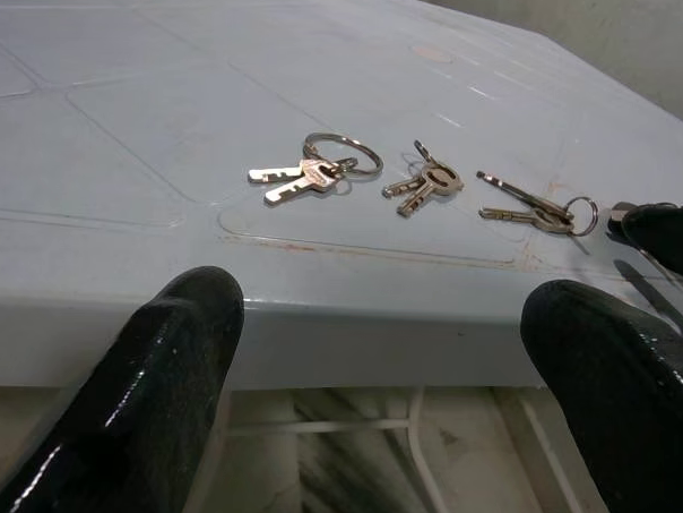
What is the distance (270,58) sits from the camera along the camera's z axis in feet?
1.122

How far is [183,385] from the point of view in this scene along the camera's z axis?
0.071 metres

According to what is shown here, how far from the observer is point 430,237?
200 millimetres

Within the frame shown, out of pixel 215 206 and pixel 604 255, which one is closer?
pixel 215 206

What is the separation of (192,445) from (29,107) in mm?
191

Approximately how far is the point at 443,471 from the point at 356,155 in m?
0.836

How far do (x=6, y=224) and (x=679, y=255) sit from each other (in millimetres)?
284

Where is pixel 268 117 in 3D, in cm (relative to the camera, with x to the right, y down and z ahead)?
(-4.0, -7.6, 25.3)

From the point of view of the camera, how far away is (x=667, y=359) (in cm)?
6.4

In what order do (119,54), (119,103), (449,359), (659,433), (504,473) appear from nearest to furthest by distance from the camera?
(659,433) → (449,359) → (119,103) → (119,54) → (504,473)

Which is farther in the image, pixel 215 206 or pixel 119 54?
pixel 119 54

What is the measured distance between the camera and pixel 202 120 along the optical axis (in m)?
0.231

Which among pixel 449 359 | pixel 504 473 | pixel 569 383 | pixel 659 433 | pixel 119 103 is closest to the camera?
pixel 659 433

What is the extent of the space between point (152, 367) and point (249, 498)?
2.805 feet

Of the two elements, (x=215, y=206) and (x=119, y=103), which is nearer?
(x=215, y=206)

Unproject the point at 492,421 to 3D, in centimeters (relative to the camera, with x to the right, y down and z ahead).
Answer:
(33.7, 37.1, 101.6)

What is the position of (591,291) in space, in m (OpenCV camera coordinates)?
(0.049, 0.007, 0.088)

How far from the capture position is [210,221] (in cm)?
17.0

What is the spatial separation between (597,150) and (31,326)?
1.301ft

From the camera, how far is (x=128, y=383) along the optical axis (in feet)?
0.200

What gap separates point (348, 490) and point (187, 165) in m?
0.800

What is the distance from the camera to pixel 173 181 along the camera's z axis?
0.183m

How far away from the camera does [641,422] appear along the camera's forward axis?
0.211 feet
